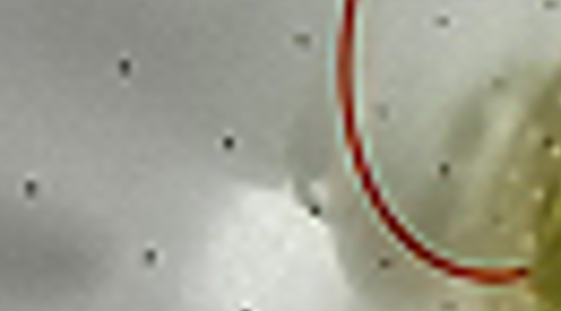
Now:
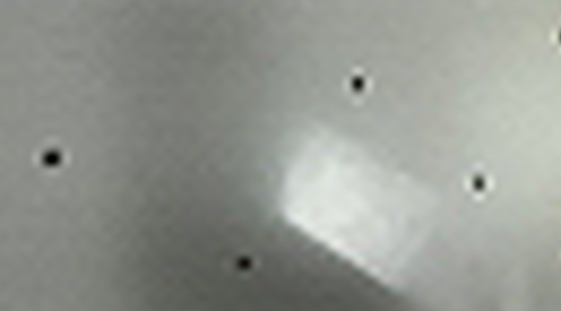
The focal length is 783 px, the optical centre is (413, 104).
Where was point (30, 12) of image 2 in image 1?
[49, 298]
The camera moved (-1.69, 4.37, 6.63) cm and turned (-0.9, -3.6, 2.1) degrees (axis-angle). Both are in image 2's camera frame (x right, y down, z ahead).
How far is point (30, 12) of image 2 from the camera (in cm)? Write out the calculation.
In image 1: (49, 298)
Lens distortion: small
Corrected for the turn = (49, 298) rotated by (0.9, 3.6, -2.1) degrees = (115, 292)
Parallax in y = 292 − 12 = 280 px
Pixels from centre = 292 − 104 = 188 px
Depth = (focal length × move down − pixels from centre × move ahead) / parallax = (783 × 4.37 − 188 × 6.63) / 280 = (3421.71 − 1246.44) / 280 = 2175.27 / 280 = 7.8 cm
